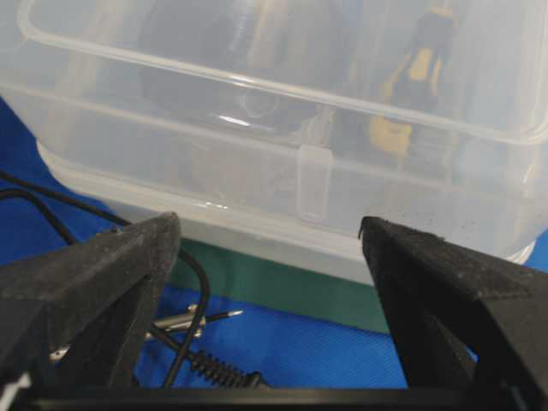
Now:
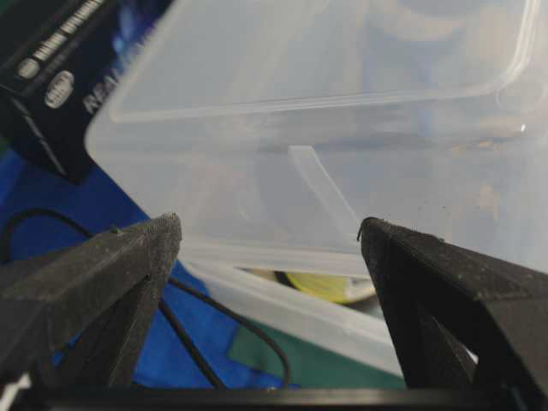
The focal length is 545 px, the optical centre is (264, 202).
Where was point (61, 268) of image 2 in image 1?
on the gripper
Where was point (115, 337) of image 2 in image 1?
on the gripper
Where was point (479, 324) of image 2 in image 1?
on the gripper
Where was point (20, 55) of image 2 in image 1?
out of view
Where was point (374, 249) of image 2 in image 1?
on the gripper
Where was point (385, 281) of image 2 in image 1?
on the gripper
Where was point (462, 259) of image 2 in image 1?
on the gripper
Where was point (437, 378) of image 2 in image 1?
on the gripper
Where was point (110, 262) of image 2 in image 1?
on the gripper
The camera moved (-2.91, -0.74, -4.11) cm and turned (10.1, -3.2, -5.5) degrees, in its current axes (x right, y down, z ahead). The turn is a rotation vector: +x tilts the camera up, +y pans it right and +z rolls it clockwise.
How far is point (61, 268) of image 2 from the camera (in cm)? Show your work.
Same point in image 1: it moves with the camera, so can't triangulate
Estimated depth ≈ 10.7 cm
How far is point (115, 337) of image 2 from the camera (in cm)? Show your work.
Same point in image 1: it moves with the camera, so can't triangulate
Estimated depth ≈ 13.0 cm
